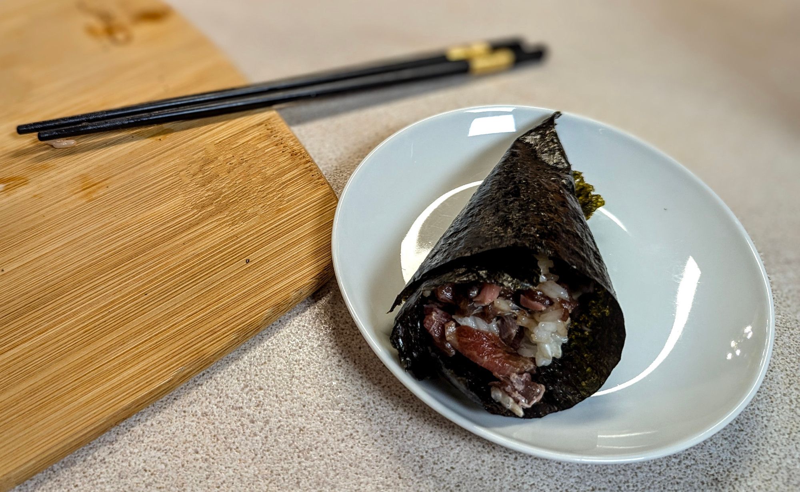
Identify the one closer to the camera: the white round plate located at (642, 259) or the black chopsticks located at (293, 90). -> Pretty sure it's the white round plate.
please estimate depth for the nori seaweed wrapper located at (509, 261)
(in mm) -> About 231mm.
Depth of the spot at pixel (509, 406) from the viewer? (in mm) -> Roughly 219mm from the viewpoint.
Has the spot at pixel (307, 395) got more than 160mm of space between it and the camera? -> yes
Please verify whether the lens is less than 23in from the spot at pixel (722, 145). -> yes
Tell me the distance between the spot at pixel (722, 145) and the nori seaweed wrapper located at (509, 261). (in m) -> Straight line: 0.227m.
